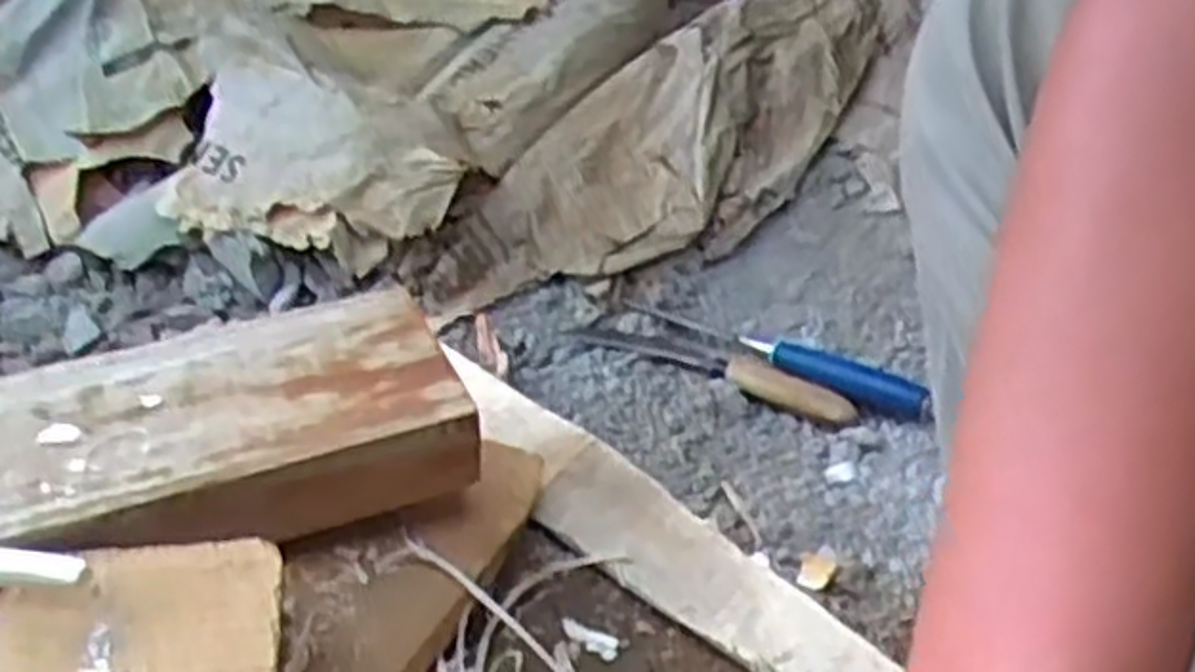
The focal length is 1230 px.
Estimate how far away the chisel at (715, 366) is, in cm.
85.2
